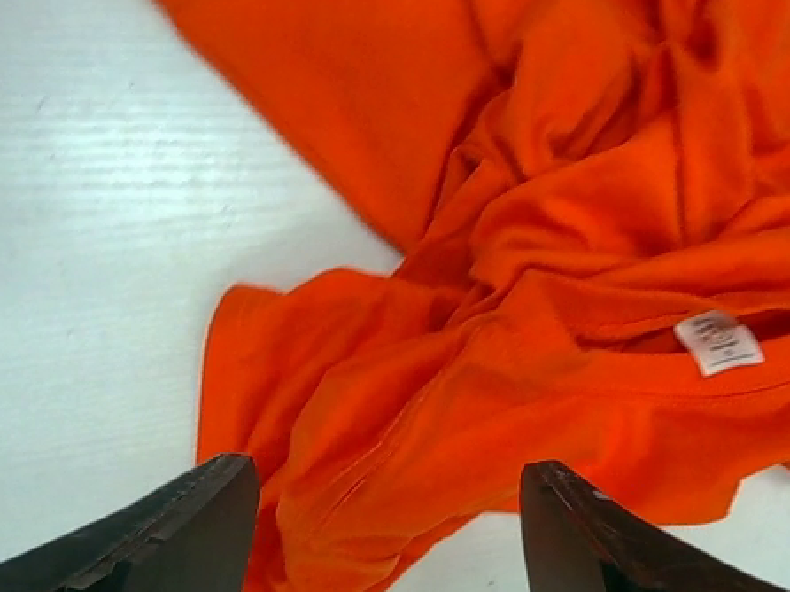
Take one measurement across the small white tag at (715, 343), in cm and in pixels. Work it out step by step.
Real span ≈ 2.6 cm
Opposite edges: (691, 352), (750, 332)
Span in the image = √((750 − 691)² + (352 − 332)²) = 62 px
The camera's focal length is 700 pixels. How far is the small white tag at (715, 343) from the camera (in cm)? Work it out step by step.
Depth = focal length × real span ÷ span in the image = 700 × 2.6 ÷ 62 = 29.4 cm
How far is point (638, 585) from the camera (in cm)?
7.8
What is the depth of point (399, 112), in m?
0.280
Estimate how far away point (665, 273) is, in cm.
27.1
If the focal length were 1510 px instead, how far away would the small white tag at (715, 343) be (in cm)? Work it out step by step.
Depth = focal length × real span ÷ span in the image = 1510 × 2.6 ÷ 62 = 63.3 cm
